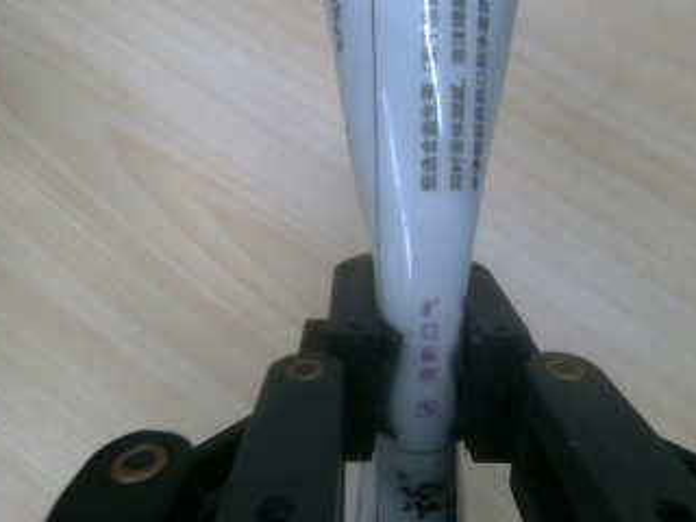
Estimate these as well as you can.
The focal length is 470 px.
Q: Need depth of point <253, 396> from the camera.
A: 177 mm
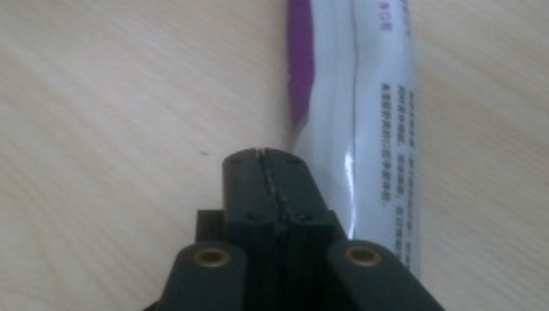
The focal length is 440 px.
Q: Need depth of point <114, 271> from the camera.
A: 121 mm
